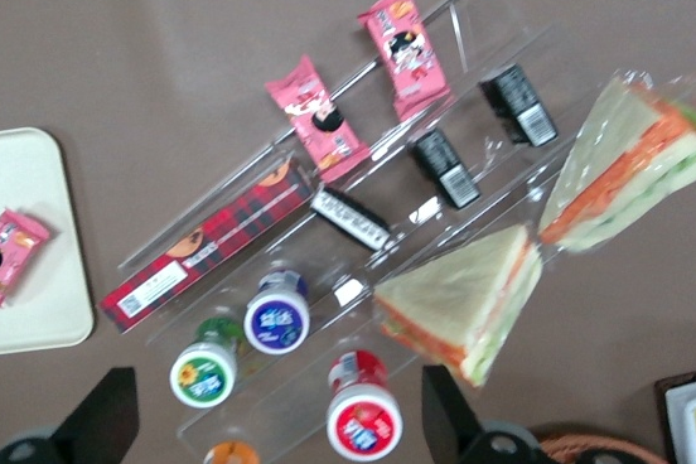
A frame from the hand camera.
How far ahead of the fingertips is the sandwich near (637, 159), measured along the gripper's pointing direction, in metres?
Approx. 0.188 metres.

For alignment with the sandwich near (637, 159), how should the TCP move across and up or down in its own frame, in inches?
Right: 9.1 inches / up: 2.4 inches.

